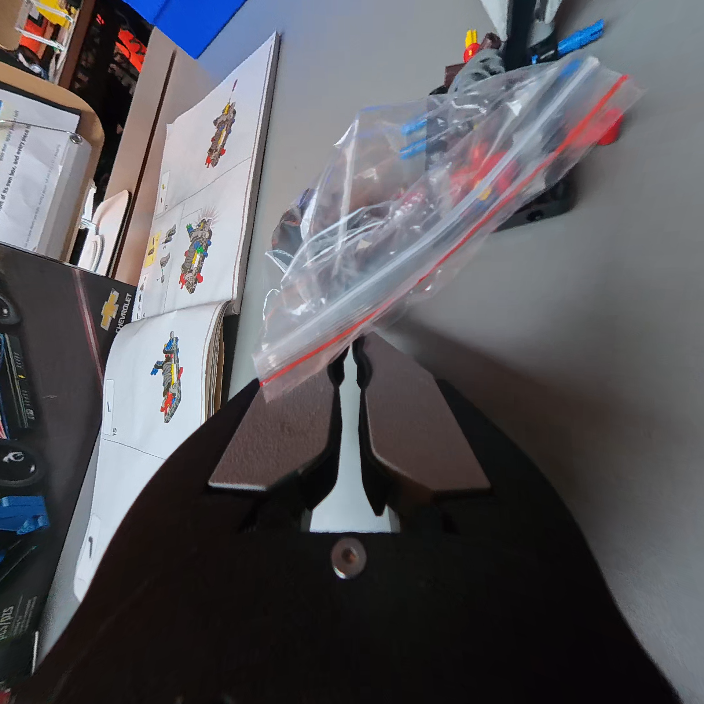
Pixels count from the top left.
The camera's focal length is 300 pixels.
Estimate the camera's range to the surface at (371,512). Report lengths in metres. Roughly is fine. 0.14 metres
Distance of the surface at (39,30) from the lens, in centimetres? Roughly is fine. 128 centimetres
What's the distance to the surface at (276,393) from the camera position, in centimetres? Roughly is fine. 9 centimetres
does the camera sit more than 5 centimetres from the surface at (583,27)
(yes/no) Yes
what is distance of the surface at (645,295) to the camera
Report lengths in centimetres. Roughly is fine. 10 centimetres
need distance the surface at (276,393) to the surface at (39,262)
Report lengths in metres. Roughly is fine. 0.34 metres
